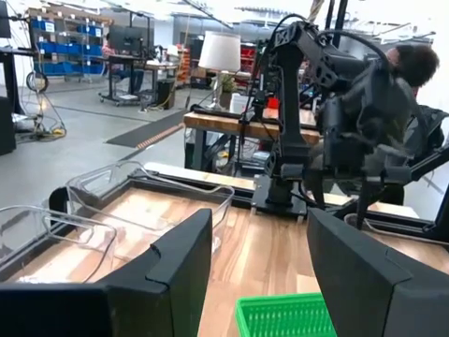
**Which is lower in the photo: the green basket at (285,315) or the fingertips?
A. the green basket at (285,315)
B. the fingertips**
A

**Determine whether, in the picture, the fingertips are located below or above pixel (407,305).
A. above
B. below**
A

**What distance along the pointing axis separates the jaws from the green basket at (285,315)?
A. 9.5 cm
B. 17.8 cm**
B

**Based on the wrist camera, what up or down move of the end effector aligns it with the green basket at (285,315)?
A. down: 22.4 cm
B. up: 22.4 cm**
A

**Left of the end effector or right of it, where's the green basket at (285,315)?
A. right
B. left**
A

